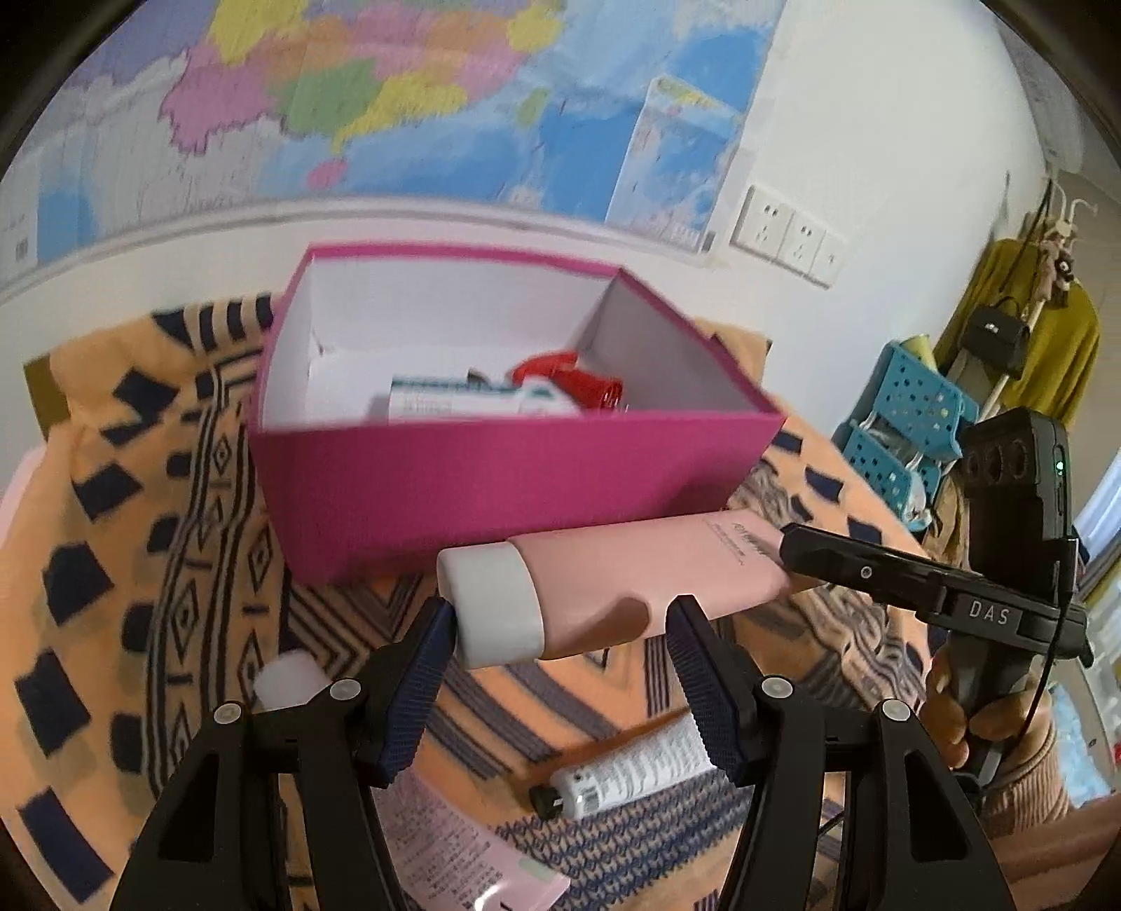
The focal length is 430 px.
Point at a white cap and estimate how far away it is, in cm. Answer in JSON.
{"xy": [491, 607], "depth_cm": 11.4}
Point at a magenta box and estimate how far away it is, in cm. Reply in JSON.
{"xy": [491, 484], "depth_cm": 19.1}
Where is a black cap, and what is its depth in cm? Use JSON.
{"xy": [544, 802], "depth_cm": 14.1}
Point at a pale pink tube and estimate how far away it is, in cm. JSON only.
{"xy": [449, 834], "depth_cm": 12.0}
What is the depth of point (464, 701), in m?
0.18
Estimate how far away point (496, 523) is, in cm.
21.4
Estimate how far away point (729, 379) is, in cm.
28.8
